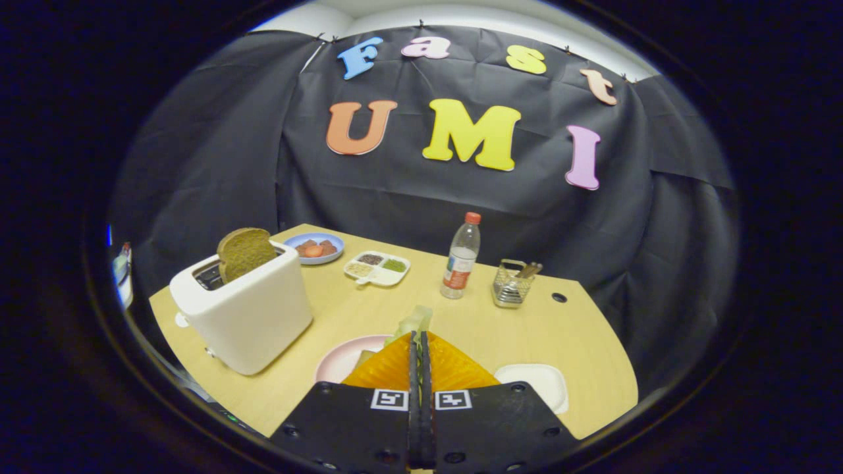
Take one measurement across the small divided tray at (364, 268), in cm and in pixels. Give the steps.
Actual size ≈ 17.5 cm
Edge pixels: (344, 266), (408, 270)
Apparent size = √((408 − 344)² + (270 − 266)²) = 64 px
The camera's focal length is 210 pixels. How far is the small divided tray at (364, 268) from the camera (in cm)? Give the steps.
Distance = focal length × actual size ÷ apparent size = 210 × 17.5 ÷ 64 = 57.4 cm
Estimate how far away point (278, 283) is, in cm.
23.5
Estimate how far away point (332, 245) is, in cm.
63.0
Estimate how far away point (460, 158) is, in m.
0.735
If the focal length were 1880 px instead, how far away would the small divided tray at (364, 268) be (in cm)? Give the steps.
Distance = focal length × actual size ÷ apparent size = 1880 × 17.5 ÷ 64 = 514.1 cm
